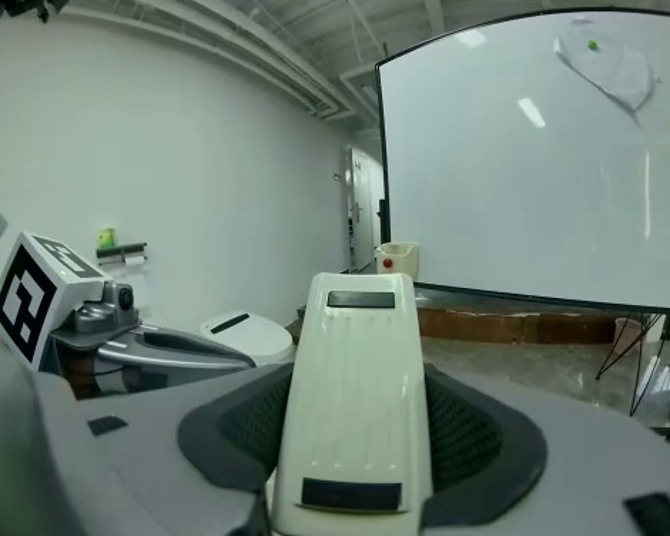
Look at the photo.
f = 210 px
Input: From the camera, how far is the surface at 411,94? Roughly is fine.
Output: 0.6 metres, roughly.
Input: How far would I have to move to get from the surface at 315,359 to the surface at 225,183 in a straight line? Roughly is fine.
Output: I'd say 1.9 metres.
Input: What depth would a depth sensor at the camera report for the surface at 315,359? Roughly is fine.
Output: I'd estimate 0.1 metres.
